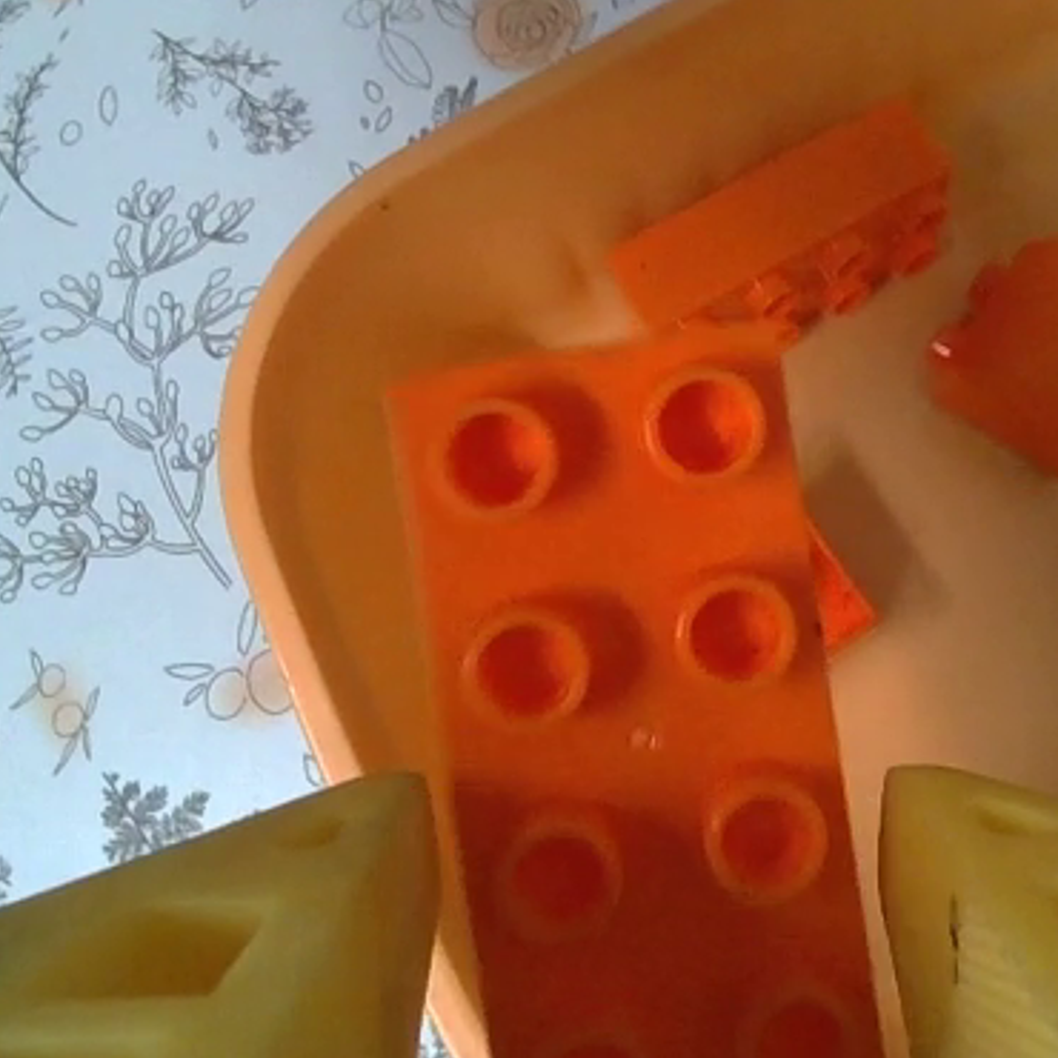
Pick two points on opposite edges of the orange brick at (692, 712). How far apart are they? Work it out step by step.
Physical size ≈ 3.1 cm
Opposite edges: (444, 743), (827, 696)
Size in pixels = √((827 − 444)² + (743 − 696)²) = 386 px
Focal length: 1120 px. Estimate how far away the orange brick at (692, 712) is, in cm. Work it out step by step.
Depth = focal length × physical size / size in pixels = 1120 × 3.1 / 386 = 9.0 cm
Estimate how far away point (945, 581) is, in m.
0.207
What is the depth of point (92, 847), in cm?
21.3
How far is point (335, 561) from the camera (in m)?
0.176
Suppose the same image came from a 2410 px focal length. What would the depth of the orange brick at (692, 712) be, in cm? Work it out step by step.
Depth = focal length × physical size / size in pixels = 2410 × 3.1 / 386 = 19.4 cm
